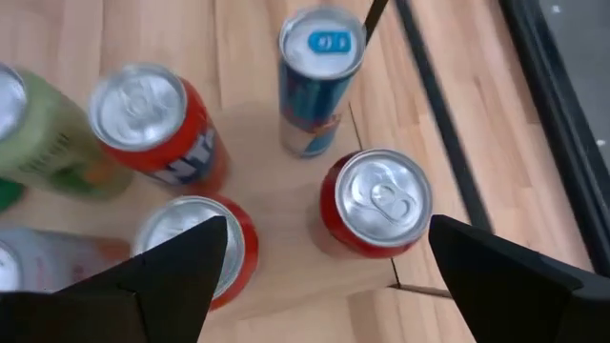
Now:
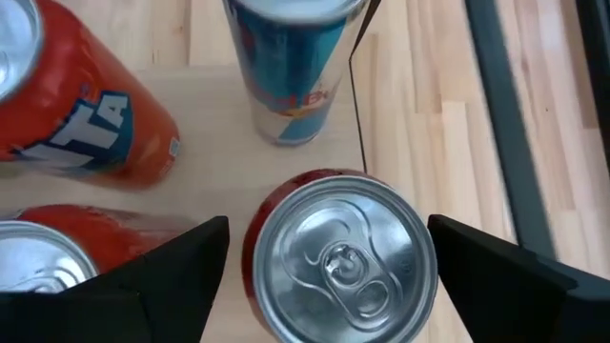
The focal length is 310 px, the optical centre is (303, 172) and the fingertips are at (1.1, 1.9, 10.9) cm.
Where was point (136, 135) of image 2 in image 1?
[215, 154]
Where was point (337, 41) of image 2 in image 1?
[347, 85]
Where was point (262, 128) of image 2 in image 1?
[290, 145]
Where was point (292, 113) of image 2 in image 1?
[316, 131]
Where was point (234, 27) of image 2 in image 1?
[283, 81]
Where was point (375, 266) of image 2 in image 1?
[399, 192]
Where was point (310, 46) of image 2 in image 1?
[332, 90]
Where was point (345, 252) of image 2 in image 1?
[381, 188]
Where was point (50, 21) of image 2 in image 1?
[186, 88]
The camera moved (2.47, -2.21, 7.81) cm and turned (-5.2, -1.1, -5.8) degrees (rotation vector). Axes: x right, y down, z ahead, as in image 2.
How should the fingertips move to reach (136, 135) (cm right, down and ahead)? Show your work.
Same point in image 1: (215, 154)
Lens distortion: small
Corrected for the turn = (215, 154) rotated by (5.2, 1.1, 5.8) degrees = (224, 117)
Disparity in x = 224 - 136 = 88 px
Pixels from centre = 224 - 303 = -79 px
Depth = (focal length * move right - pixels from centre * move ahead) / disparity = (310 * 2.47 - (-79) * 7.81) / 88 = (765.7 - (-616.99)) / 88 = 1382.69 / 88 = 15.7 cm
Right of the camera = (x - centre x) * depth / focal length = (136 - 303) * 15.7 / 310 = -8.5 cm
Down from the camera = (y - centre y) * depth / focal length = (135 - 172) * 15.7 / 310 = -1.9 cm
Offset = (right, down, depth) - fingertips = (-8.5, -1.9, 15.7) - (1.1, 1.9, 10.9) = (-9.6, -3.8, 4.8) cm
If I closed now, would that point be between the fingertips? no
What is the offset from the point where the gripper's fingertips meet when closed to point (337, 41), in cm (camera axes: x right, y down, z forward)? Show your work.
Same point in image 1: (347, 85)
Lens distortion: small
Corrected for the turn = (347, 85) rotated by (5.2, 1.1, 5.8) degrees = (365, 59)
Disparity in x = 365 - 337 = 28 px
Pixels from centre = 365 - 303 = 62 px
Depth = (focal length * move right - pixels from centre * move ahead) / disparity = (310 * 2.47 - 62 * 7.81) / 28 = (765.7 - 484.22) / 28 = 281.48 / 28 = 10.1 cm
Right of the camera = (x - centre x) * depth / focal length = (337 - 303) * 10.1 / 310 = 1.1 cm
Down from the camera = (y - centre y) * depth / focal length = (41 - 172) * 10.1 / 310 = -4.3 cm
Offset = (right, down, depth) - fingertips = (1.1, -4.3, 10.1) - (1.1, 1.9, 10.9) = (0.0, -6.2, -0.8) cm
If I closed now, would that point be between the fingertips? no
